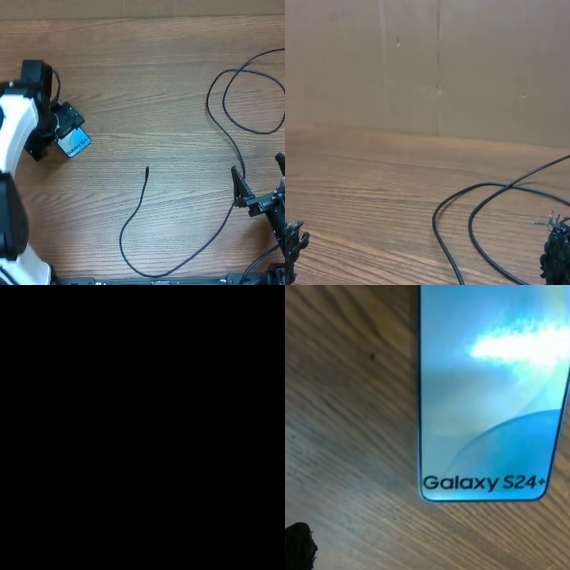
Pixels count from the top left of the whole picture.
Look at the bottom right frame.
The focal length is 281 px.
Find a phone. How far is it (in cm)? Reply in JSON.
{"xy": [497, 388], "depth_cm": 13.6}
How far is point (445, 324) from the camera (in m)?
0.12
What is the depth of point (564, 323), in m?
0.12
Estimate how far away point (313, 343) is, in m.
0.13
